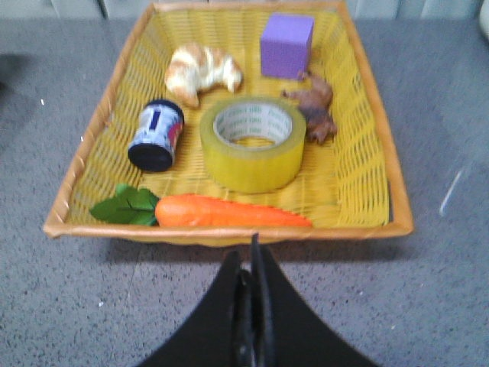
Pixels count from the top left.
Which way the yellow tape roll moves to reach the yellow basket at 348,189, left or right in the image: right.
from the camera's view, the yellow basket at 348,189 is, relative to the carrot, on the right.
